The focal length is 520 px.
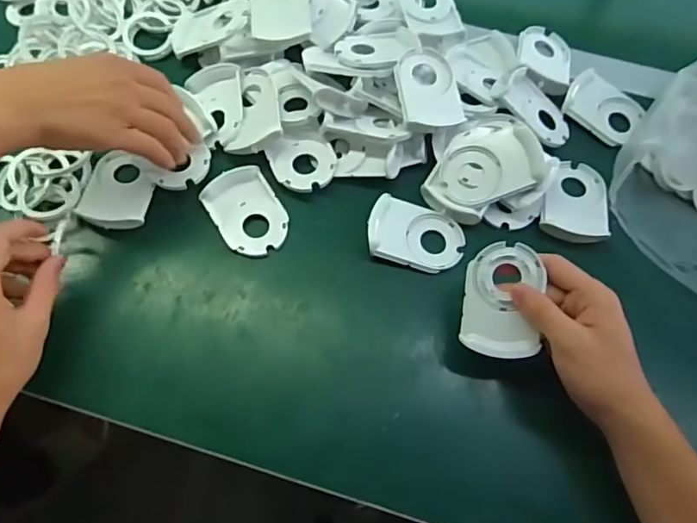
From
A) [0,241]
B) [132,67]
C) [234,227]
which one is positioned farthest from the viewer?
[234,227]

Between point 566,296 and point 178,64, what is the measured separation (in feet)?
1.430

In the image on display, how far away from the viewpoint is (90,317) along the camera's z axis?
410mm

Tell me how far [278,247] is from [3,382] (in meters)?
0.225

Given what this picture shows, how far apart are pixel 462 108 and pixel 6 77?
354 millimetres

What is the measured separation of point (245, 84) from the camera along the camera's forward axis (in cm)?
50.1

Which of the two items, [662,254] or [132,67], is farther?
[662,254]

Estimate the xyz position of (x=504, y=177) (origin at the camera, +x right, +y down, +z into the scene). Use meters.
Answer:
(0.134, -0.073, 0.457)

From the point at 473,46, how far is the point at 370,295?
311 mm

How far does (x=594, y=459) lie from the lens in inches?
15.66

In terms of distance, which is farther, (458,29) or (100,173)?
(458,29)

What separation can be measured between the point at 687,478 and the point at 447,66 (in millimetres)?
381

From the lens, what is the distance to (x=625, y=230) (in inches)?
18.51

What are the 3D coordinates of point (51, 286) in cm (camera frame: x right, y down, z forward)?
(-21.7, 1.8, 37.2)

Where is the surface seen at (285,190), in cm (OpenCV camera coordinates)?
(-5.7, -6.3, 47.0)

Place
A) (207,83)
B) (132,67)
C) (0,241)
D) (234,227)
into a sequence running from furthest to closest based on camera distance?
(207,83)
(234,227)
(132,67)
(0,241)

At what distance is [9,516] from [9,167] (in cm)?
80.5

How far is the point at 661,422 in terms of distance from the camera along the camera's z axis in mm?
344

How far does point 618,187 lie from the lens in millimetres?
474

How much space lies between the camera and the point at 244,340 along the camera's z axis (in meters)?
0.415

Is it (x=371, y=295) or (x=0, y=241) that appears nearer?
(x=0, y=241)

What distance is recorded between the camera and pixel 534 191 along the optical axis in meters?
0.456

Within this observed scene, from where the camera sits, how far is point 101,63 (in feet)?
1.226
